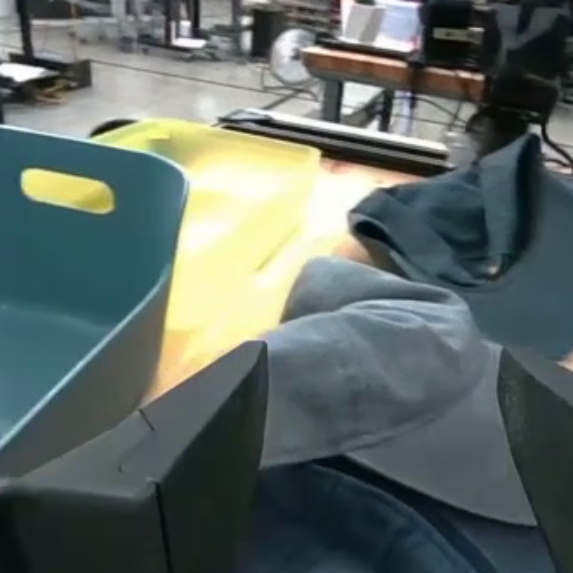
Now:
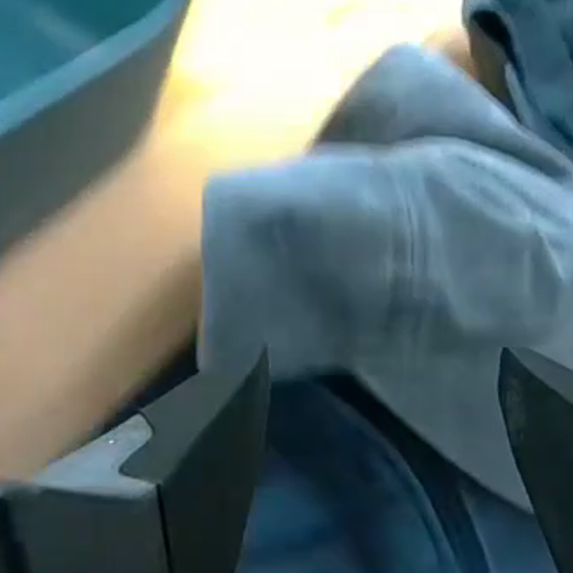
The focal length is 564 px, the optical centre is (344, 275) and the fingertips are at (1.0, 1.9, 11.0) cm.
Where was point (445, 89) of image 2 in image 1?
[349, 273]
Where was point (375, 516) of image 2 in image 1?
[397, 549]
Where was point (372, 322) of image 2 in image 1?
[343, 413]
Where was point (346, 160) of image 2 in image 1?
[295, 321]
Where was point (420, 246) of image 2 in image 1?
[355, 354]
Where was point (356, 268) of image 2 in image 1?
[320, 378]
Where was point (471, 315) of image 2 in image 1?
[406, 387]
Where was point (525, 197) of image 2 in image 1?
[416, 312]
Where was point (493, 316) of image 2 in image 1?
[422, 385]
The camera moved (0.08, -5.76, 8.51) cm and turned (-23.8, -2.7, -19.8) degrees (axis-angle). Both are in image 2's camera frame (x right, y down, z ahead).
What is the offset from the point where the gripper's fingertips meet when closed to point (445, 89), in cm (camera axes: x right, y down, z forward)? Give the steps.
Same point in image 1: (349, 273)
Lens distortion: small
Without the rotation = (349, 273) rotated by (23.8, 2.7, 19.8) degrees = (421, 36)
Disparity in y = 36 − 89 = -53 px
Pixels from centre = 36 − 275 = -239 px
Depth = (focal length × move down − pixels from centre × move ahead) ÷ disparity = (564 × (-5.76) − (-239) × 8.51) ÷ (-53) = (-3248.64 − (-2033.89)) ÷ (-53) = -1214.75 ÷ (-53) = 22.9 cm
Right of the camera = (x − centre x) × depth ÷ focal length = (445 − 344) × 22.9 ÷ 564 = 4.1 cm
Down from the camera = (y − centre y) × depth ÷ focal length = (89 − 275) × 22.9 ÷ 564 = -7.6 cm
From the fingertips = (right, down, depth) − fingertips = (4.1, -7.6, 22.9) − (1.0, 1.9, 11.0) = (3.1, -9.5, 11.9) cm
Between the fingers? no
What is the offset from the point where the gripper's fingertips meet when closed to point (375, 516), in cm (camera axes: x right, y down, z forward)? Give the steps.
Same point in image 1: (397, 549)
Lens distortion: small
Without the rotation = (397, 549) rotated by (23.8, 2.7, 19.8) degrees = (368, 306)
Disparity in y = 306 − 516 = -210 px
Pixels from centre = 306 − 275 = 31 px
Depth = (focal length × move down − pixels from centre × move ahead) ÷ disparity = (564 × (-5.76) − 31 × 8.51) ÷ (-210) = (-3248.64 − 263.81) ÷ (-210) = -3512.45 ÷ (-210) = 16.7 cm
Right of the camera = (x − centre x) × depth ÷ focal length = (375 − 344) × 16.7 ÷ 564 = 0.9 cm
Down from the camera = (y − centre y) × depth ÷ focal length = (516 − 275) × 16.7 ÷ 564 = 7.1 cm
From the fingertips = (right, down, depth) − fingertips = (0.9, 7.1, 16.7) − (1.0, 1.9, 11.0) = (-0.1, 5.2, 5.7) cm
Between the fingers? no
